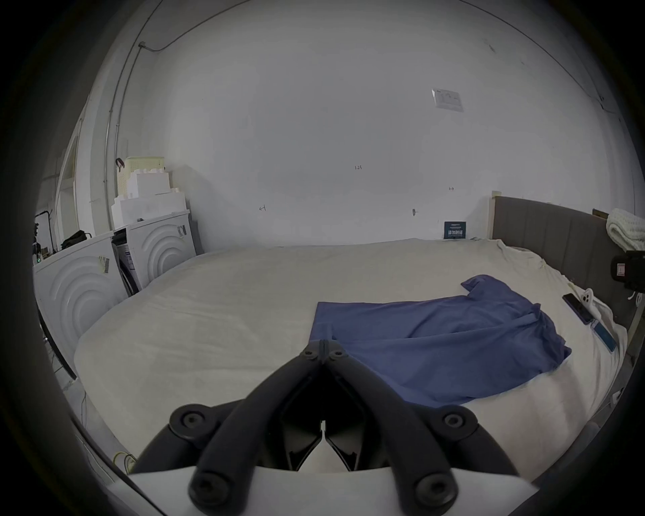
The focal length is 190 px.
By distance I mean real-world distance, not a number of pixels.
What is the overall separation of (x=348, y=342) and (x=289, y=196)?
101.7 cm

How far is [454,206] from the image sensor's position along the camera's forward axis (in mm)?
1028

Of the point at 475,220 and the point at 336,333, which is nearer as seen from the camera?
the point at 336,333

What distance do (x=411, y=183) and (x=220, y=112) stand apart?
145.9cm

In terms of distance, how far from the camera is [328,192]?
1.129m

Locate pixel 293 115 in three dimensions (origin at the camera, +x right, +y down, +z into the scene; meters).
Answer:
(-0.193, -0.913, 0.984)

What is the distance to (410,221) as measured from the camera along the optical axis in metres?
1.111

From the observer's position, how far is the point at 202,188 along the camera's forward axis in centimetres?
122.8

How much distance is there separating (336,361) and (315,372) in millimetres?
11

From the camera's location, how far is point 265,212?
4.020 ft

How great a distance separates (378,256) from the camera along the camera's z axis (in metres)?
0.859

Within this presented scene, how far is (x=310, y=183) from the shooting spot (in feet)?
3.685

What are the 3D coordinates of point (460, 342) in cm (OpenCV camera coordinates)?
(29.5, 18.1, 31.6)

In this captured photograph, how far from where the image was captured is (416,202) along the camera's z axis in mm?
1065

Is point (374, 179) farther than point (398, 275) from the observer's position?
Yes

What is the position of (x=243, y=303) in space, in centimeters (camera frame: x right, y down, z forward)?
(-24.7, 13.8, 55.0)

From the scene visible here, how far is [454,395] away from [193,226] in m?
1.798

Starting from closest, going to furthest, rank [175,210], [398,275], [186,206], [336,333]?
[336,333] → [398,275] → [175,210] → [186,206]

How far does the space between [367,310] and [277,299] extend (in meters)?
0.272

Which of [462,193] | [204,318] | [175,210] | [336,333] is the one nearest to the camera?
[336,333]

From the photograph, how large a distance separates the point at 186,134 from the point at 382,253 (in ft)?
5.756

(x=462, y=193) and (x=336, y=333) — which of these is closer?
(x=336, y=333)

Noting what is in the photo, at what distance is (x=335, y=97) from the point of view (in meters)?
0.909
